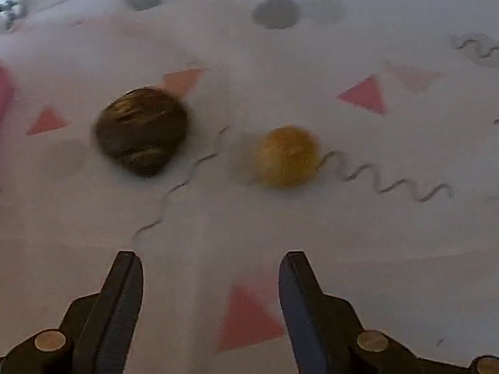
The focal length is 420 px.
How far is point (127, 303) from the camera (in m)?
0.097
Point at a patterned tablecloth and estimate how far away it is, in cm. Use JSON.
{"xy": [421, 99], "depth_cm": 18.6}
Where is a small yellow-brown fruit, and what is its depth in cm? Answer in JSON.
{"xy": [287, 156], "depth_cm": 16.1}
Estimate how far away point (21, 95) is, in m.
0.259
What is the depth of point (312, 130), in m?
0.191
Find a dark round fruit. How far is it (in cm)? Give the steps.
Location: (142, 130)
Endpoints: (116, 164), (169, 92)
Size in the image = √((169 - 116)² + (164 - 92)²) = 89 px
Physical size ≈ 4.3 cm
Distance = focal length × physical size / size in the image = 420 × 4.3 / 89 = 20.3 cm
